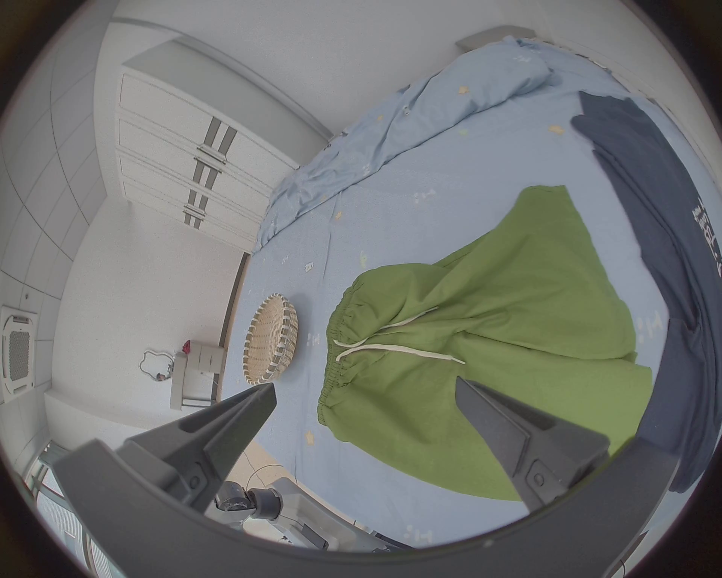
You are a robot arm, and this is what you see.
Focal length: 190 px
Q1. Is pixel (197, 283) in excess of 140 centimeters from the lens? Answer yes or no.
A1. yes

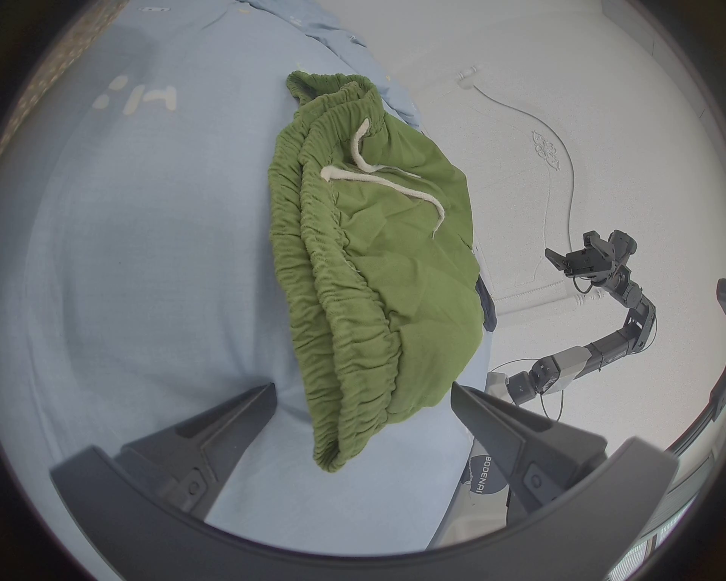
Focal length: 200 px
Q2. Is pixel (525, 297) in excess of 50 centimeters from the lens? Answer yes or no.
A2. yes

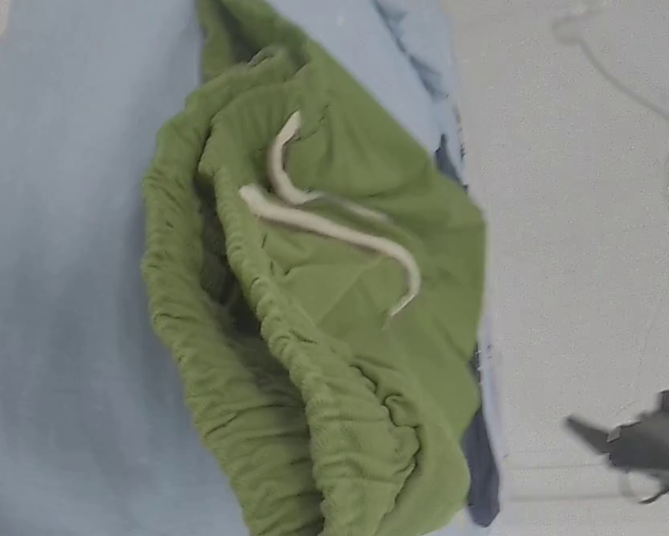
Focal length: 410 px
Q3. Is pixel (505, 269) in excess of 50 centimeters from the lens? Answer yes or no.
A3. yes

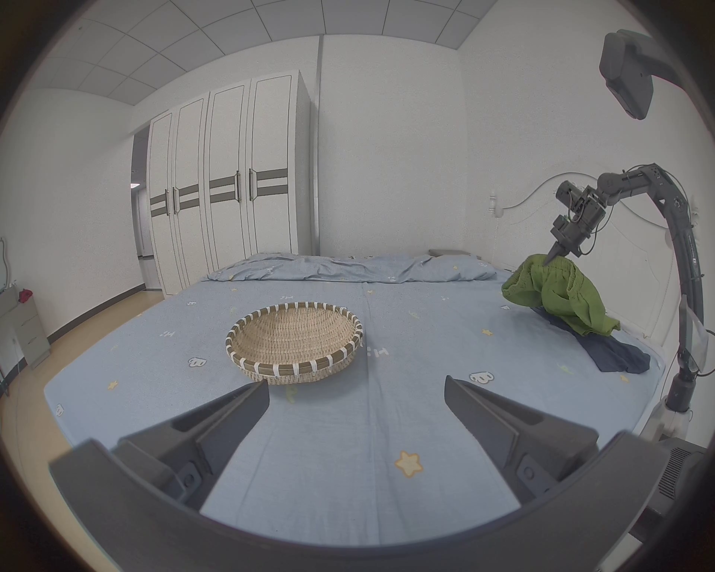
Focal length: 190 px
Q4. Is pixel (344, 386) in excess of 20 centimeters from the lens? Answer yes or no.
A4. yes

